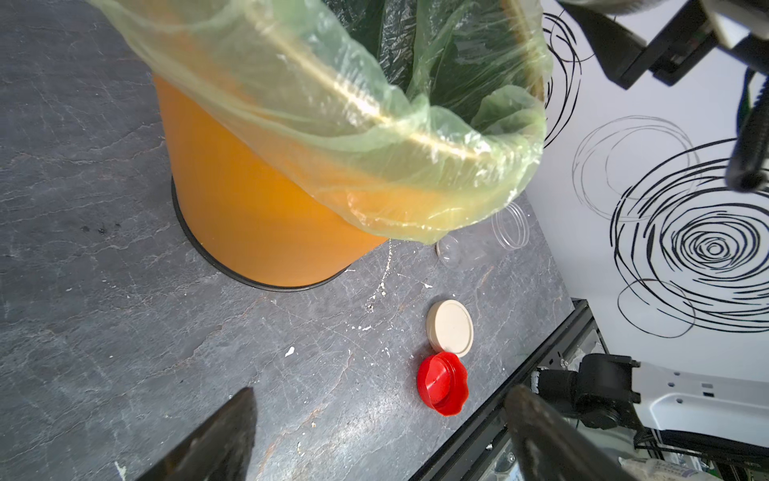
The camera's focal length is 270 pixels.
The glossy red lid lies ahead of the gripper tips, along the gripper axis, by 0.200 metres.
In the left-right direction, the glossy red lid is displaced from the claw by 0.086 metres to the right.
